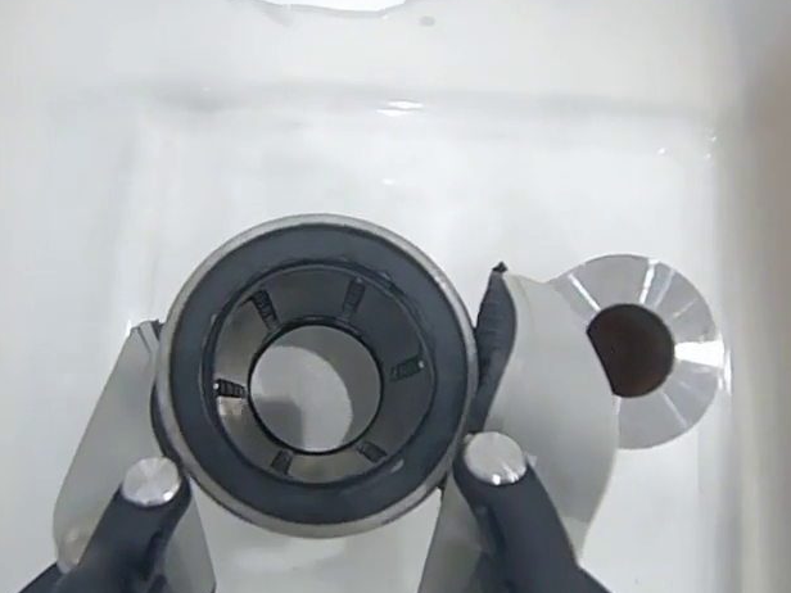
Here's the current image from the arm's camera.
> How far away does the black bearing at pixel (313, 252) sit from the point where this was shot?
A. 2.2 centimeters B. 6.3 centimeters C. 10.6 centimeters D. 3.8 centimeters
C
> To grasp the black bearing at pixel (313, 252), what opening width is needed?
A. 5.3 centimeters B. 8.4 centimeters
A
